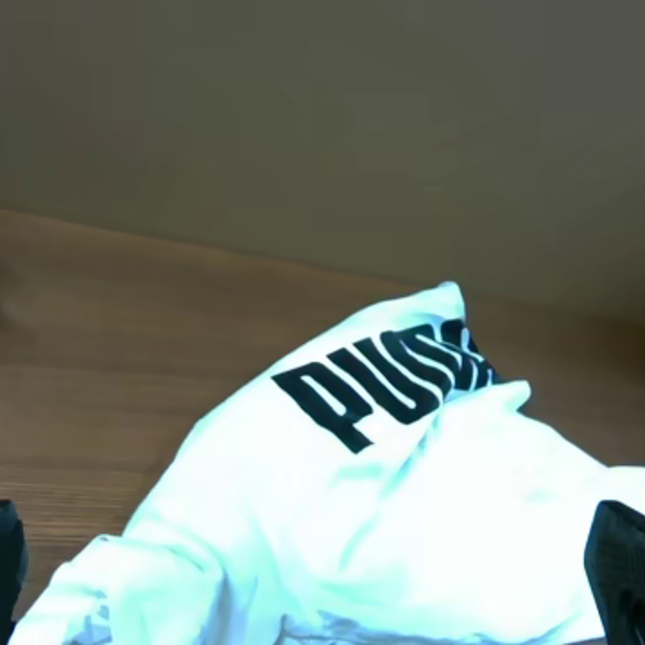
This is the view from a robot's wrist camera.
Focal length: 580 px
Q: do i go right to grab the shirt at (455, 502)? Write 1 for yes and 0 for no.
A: 1
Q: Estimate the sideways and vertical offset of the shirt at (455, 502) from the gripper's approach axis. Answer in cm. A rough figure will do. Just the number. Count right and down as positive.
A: (9, 19)
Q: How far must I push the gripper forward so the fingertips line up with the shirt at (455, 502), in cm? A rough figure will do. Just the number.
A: 21
